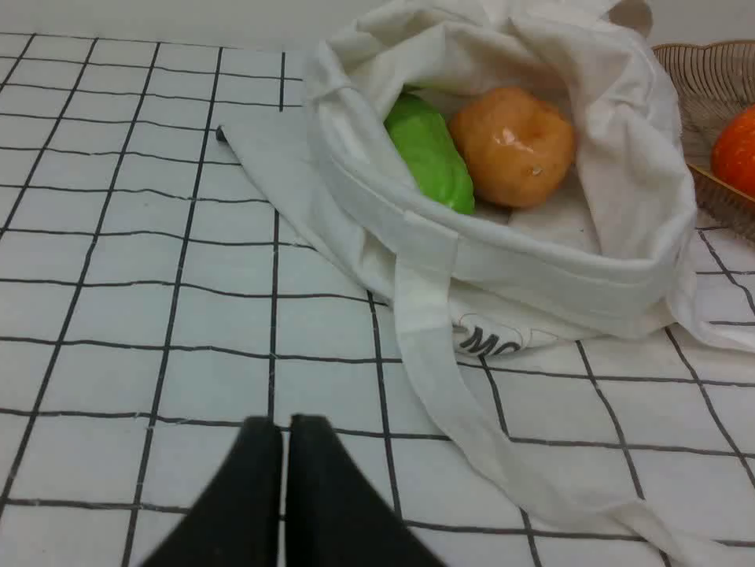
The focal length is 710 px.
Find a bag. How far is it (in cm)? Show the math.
Location: (568, 272)
Edges: (415, 388), (692, 178)
Span in the image = √((692 − 415)² + (388 − 178)²) = 348 px
Actual span ≈ 14.9 cm
Depth = focal length × actual span ÷ span in the image = 710 × 14.9 ÷ 348 = 30.4 cm
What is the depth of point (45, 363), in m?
0.310
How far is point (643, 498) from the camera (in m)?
0.280
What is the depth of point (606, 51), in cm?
33.9
